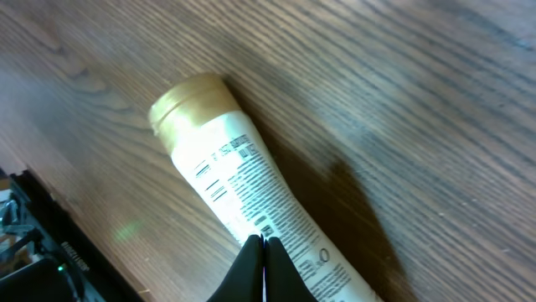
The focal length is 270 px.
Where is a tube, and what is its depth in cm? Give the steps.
Location: (205, 130)
Edges: (228, 229), (287, 186)
Span in the image = sqrt((287 - 228)^2 + (229 - 186)^2) = 73 px
Physical span: about 3.5 cm
Depth = focal length * physical span / span in the image = 270 * 3.5 / 73 = 12.9 cm
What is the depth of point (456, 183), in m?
0.12
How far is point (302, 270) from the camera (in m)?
0.12
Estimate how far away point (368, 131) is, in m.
0.14
